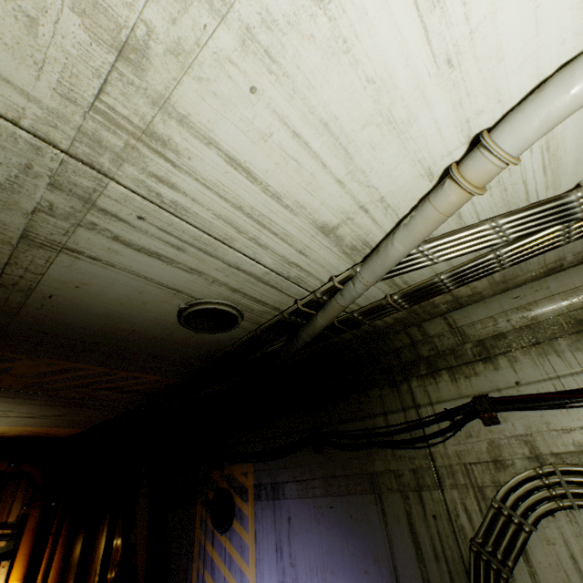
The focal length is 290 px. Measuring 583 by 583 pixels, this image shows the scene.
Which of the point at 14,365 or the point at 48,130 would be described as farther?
the point at 14,365

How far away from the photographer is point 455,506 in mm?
3982

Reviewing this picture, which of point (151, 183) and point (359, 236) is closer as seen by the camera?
point (151, 183)

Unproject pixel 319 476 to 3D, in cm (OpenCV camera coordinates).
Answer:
(52, 344, 541)

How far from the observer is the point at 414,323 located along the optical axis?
4.76 metres

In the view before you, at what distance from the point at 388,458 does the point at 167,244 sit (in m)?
4.65

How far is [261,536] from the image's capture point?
5.76m

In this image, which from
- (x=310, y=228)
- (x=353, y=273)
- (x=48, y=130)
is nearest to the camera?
(x=48, y=130)

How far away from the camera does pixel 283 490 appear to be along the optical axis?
19.0 feet

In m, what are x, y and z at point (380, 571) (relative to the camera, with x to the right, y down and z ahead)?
(1.31, 4.12, 4.29)

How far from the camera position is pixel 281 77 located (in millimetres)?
1660

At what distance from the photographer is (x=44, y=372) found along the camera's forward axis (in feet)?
16.4

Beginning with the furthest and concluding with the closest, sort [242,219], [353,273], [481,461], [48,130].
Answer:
1. [481,461]
2. [353,273]
3. [242,219]
4. [48,130]

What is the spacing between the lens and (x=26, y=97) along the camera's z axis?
162 centimetres

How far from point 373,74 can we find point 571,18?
1.05m

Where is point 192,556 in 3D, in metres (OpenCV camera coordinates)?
(-2.29, 6.13, 6.75)

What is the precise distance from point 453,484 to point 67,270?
5.47 metres

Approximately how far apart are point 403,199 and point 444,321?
2.93m

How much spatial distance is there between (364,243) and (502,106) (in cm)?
142

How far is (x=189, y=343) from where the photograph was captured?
181 inches

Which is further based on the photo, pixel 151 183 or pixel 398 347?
pixel 398 347

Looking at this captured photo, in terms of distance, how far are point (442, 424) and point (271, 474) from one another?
3665 millimetres

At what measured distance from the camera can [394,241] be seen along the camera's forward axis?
2.66 metres
